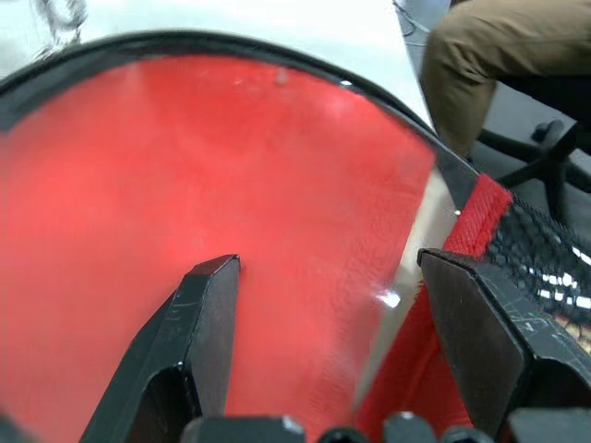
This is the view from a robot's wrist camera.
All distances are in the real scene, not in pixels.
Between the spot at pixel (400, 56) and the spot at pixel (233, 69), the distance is 106 mm.
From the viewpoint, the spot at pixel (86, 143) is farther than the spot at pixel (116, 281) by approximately 24 mm.
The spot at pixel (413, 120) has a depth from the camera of 158 mm.
